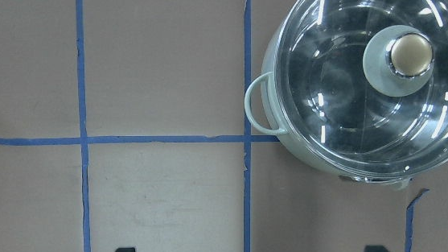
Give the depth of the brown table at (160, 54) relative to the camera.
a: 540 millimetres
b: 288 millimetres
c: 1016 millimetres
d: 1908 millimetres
a

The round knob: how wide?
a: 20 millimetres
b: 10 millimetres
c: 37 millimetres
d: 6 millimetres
c

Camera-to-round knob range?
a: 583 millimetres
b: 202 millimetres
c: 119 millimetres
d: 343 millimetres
d

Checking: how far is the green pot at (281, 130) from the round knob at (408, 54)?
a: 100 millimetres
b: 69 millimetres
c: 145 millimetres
c

